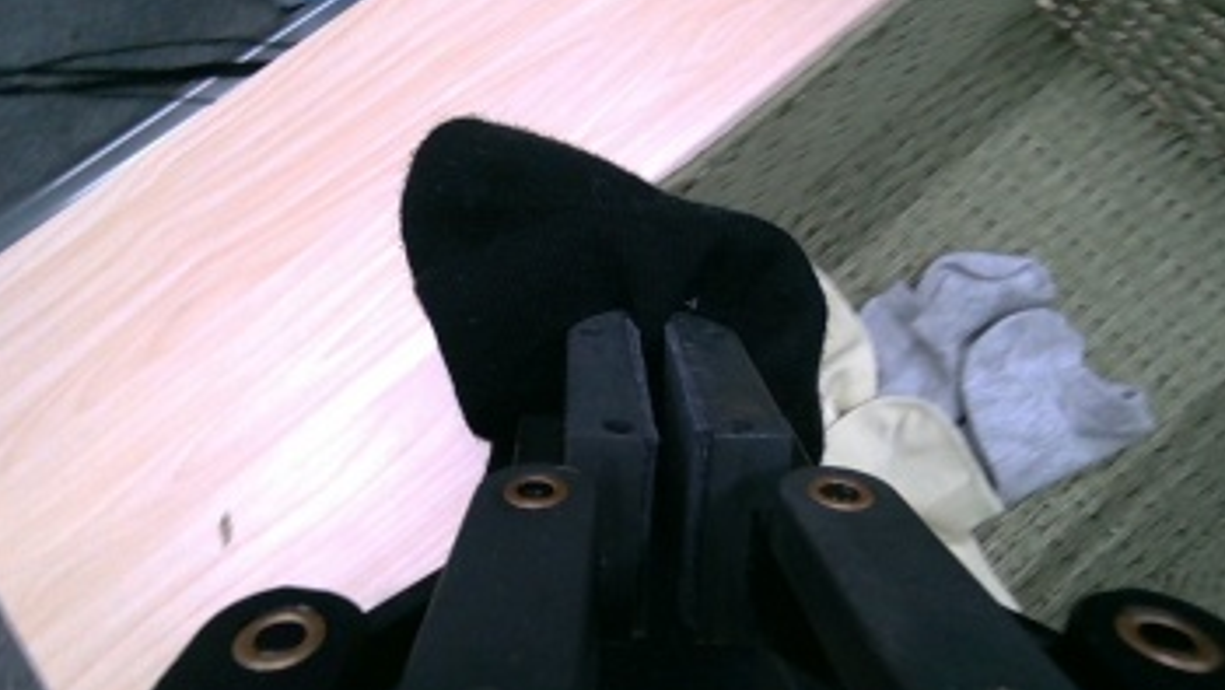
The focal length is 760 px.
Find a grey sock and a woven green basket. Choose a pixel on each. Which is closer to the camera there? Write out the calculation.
Grey sock: pixel (1051, 418), depth ≈ 34.3 cm
Woven green basket: pixel (1013, 124), depth ≈ 41.2 cm
Comparison: 34.3 < 41.2
Answer: grey sock
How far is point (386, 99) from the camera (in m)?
0.445
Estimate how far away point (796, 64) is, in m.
0.434
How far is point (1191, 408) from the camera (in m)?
0.365
